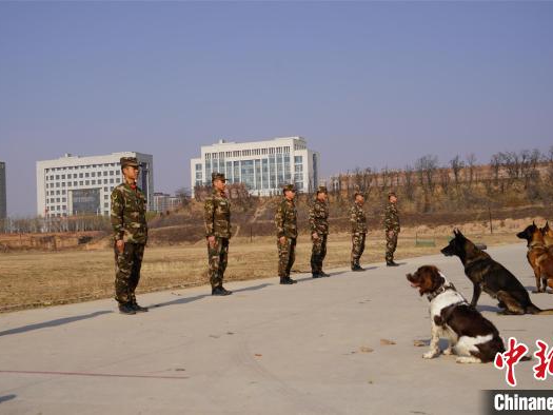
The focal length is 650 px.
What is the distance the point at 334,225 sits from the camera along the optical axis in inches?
2825

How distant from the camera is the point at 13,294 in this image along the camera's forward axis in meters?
15.6

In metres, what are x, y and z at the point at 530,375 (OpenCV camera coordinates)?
(2.20, 1.46, 5.72)

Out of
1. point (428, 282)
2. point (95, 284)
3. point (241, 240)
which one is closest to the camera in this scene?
point (428, 282)

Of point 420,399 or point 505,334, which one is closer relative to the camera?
point 420,399

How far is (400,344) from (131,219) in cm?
549

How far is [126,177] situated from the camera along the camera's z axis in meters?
11.5

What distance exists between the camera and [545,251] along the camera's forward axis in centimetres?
1140

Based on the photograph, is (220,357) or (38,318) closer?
(220,357)

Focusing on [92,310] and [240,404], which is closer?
[240,404]

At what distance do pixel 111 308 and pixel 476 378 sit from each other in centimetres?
755

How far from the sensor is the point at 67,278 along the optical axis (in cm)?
2143

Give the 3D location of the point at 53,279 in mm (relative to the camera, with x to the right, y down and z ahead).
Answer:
(-7232, 2337, 20997)

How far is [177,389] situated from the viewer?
5520mm

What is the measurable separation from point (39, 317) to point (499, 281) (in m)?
7.08

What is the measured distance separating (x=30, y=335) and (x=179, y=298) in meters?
4.55

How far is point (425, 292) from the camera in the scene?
22.6 feet

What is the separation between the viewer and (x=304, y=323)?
914 cm

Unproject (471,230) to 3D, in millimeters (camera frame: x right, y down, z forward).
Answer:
(18682, 2174, 63207)

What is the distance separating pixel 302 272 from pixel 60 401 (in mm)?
15287

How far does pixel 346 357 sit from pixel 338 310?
3.79 metres

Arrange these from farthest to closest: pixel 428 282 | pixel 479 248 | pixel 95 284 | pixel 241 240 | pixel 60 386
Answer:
pixel 241 240
pixel 95 284
pixel 479 248
pixel 428 282
pixel 60 386

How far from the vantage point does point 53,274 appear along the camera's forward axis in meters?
24.1
